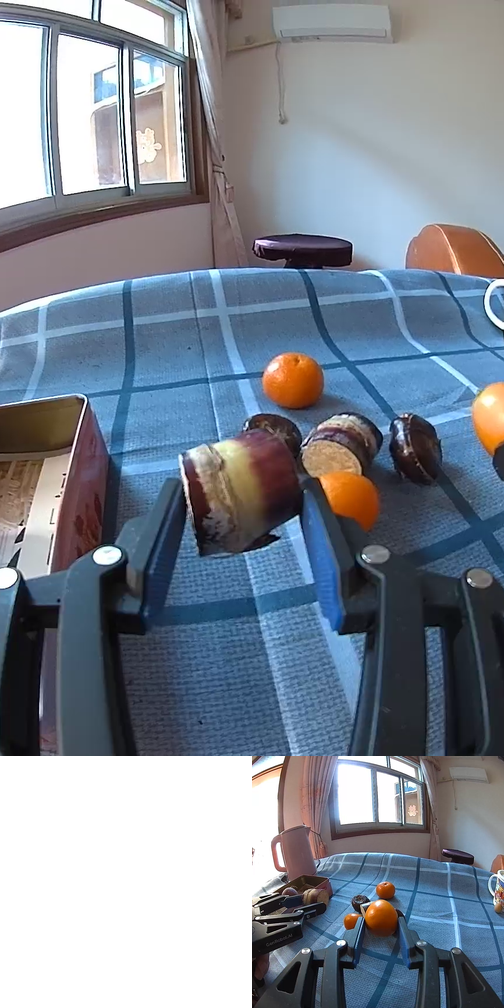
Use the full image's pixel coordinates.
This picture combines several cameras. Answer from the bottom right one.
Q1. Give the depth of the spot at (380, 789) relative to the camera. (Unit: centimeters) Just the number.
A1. 131.3

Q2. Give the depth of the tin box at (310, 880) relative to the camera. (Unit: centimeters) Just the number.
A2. 35.6

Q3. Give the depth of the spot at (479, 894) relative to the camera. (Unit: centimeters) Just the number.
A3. 26.9

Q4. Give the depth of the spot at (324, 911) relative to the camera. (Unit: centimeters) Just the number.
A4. 16.3

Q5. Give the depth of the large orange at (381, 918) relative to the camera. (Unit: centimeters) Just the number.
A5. 10.6

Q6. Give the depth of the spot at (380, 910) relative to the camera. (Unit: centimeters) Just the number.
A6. 11.0

